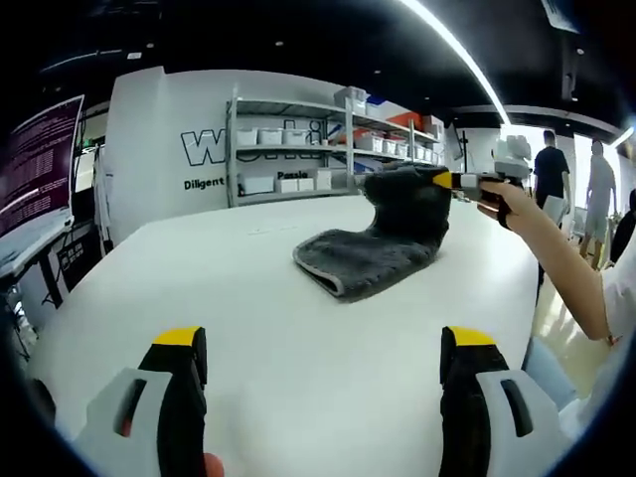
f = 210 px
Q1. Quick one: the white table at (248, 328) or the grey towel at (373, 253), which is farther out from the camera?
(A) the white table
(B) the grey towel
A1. B

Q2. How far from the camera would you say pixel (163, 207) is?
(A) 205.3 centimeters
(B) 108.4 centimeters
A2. A

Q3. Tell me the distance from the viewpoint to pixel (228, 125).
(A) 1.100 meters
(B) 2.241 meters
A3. B

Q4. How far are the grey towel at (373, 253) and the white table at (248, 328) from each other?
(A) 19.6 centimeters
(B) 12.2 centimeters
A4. A

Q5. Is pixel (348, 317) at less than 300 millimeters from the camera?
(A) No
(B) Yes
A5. B

